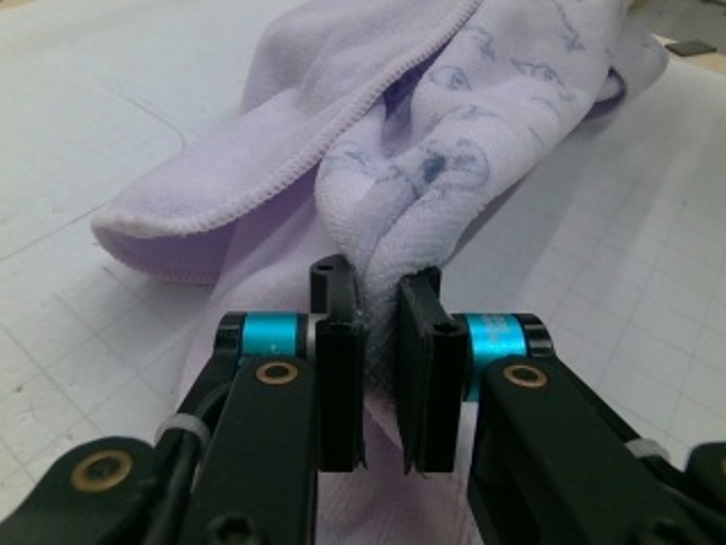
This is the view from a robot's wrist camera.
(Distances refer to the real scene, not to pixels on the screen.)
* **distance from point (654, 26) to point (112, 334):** 112 inches
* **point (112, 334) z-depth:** 6 inches
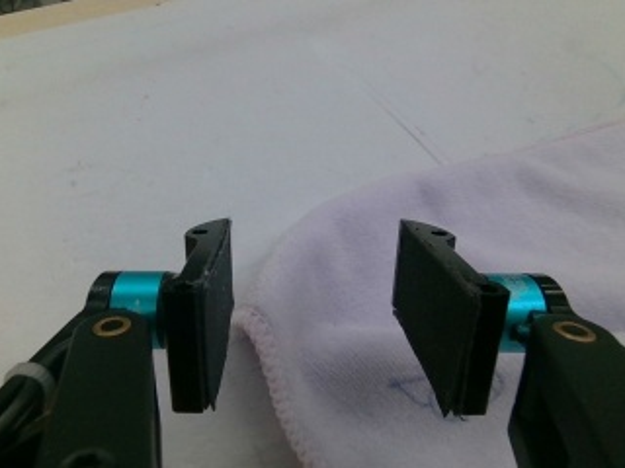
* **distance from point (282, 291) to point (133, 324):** 3 inches
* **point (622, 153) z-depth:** 8 inches
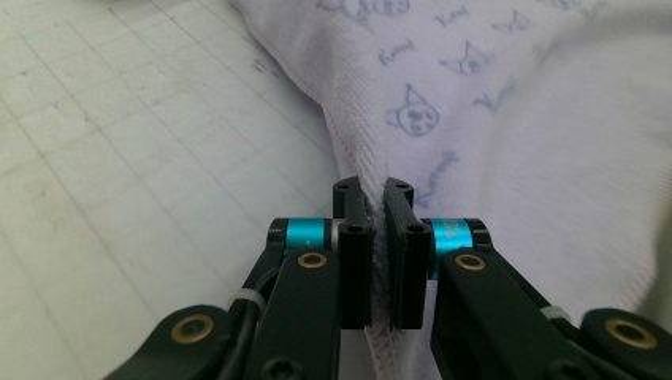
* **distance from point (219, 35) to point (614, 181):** 7 inches
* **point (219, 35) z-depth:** 7 inches
